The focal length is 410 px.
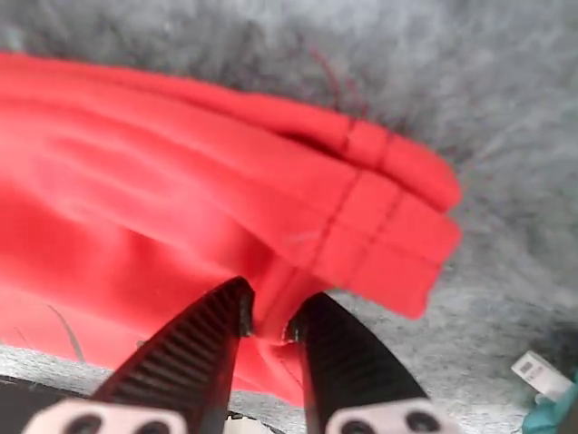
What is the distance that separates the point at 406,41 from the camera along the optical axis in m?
0.06

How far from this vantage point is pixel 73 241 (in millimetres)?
110

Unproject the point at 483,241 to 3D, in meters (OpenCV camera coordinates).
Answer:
(0.042, 0.005, 0.089)

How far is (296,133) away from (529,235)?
5.2cm

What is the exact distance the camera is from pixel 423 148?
75 millimetres

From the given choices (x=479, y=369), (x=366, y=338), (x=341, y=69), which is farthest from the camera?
(x=479, y=369)

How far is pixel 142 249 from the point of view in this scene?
4.44 inches

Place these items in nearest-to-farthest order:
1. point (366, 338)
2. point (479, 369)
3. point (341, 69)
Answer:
point (341, 69), point (366, 338), point (479, 369)

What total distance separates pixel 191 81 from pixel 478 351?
0.370 feet

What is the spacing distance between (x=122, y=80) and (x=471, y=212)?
0.07 meters

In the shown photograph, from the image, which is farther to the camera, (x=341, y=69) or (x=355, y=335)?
(x=355, y=335)

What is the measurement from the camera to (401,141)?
7.4 cm

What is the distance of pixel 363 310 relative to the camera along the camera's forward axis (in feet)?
0.40

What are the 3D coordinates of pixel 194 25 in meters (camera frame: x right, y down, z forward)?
(-0.016, -0.032, 0.069)

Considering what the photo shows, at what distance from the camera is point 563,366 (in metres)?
0.12

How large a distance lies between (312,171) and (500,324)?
7.2cm

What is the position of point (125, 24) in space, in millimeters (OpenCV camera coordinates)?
(-28, -33, 71)

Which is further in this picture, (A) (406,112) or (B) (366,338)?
(B) (366,338)

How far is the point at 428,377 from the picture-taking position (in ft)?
0.50

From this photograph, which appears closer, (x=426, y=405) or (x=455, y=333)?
(x=426, y=405)

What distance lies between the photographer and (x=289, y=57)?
7.0cm

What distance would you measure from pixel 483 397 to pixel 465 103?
5.16 inches

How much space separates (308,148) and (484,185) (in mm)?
35
